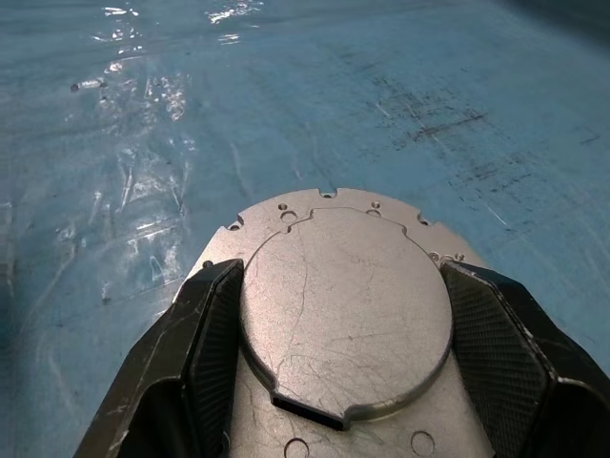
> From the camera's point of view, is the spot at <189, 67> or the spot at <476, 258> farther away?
spot at <189, 67>
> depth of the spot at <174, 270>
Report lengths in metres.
0.156
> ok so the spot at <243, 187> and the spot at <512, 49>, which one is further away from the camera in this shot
spot at <512, 49>
